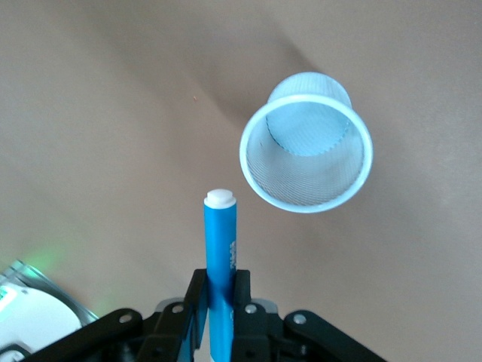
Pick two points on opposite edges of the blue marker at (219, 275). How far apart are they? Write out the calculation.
Physical size ≈ 1.3 cm
Edges: (207, 275), (233, 275)
Size in the image = 233 - 207 = 26 px
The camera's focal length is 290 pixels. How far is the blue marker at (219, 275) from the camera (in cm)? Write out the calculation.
Depth = focal length · physical size / size in the image = 290 · 1.3 / 26 = 14.5 cm
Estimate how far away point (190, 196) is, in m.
0.36
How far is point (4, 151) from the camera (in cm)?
38.5
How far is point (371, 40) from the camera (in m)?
0.23
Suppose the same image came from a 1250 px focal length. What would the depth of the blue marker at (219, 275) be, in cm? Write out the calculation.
Depth = focal length · physical size / size in the image = 1250 · 1.3 / 26 = 62.5 cm
